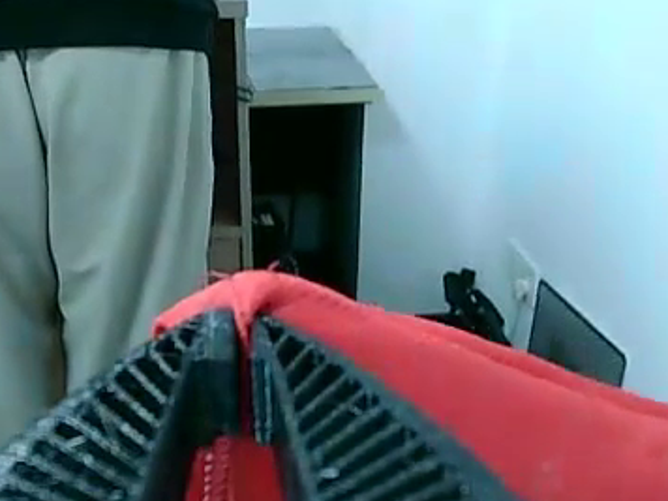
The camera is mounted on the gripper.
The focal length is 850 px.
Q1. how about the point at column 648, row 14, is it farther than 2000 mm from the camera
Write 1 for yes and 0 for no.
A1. 0

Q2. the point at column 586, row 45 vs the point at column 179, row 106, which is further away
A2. The point at column 586, row 45, it's more distant.

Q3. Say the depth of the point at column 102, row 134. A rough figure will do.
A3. Its depth is about 720 mm.

